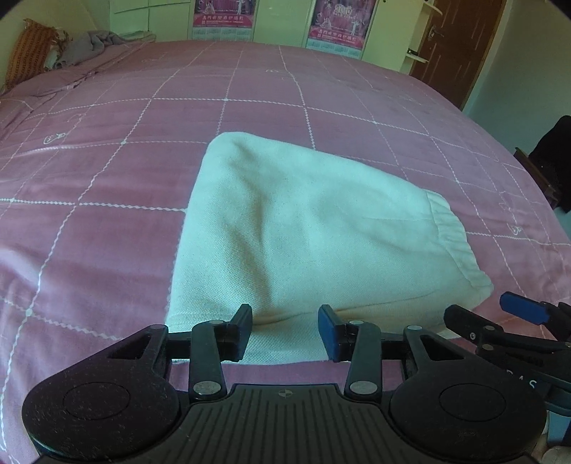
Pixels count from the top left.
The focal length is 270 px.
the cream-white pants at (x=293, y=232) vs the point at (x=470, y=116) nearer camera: The cream-white pants at (x=293, y=232).
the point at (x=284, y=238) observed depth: 22.9cm.
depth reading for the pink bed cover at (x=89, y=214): 23.6cm.
